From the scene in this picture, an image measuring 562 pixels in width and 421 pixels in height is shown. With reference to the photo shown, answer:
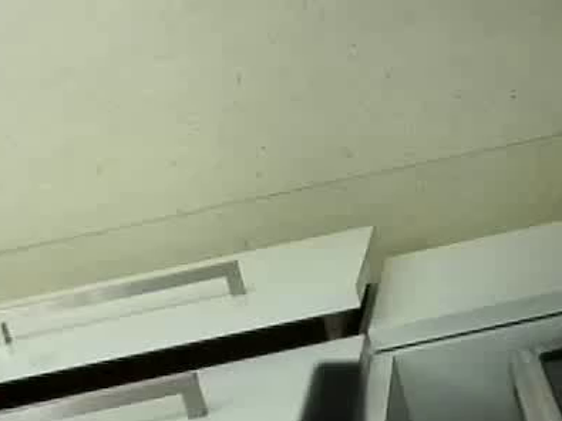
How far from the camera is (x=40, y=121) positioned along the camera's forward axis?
54.26 inches

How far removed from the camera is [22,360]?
3.305ft

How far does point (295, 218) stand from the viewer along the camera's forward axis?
1.356 m

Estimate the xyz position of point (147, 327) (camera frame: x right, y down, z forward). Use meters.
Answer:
(-0.123, 0.111, 1.004)

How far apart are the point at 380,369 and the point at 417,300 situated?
0.149 meters

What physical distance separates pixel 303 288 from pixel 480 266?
21.8 centimetres

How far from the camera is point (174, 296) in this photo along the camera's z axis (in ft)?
3.529

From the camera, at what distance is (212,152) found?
1357 mm

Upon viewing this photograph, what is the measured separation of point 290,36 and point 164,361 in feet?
1.695

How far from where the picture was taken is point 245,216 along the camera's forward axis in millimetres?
1364

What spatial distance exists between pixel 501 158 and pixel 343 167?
0.201 meters

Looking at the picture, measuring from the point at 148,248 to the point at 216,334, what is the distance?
1.531 feet

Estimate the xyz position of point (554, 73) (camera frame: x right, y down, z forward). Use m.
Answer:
(0.341, -0.173, 1.287)

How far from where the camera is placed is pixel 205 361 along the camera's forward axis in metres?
0.956

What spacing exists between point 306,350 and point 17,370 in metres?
0.273

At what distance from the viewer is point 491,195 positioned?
1319 millimetres

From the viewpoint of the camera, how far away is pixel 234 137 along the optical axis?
135.0cm

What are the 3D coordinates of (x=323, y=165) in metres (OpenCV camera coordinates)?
(0.056, -0.056, 1.341)
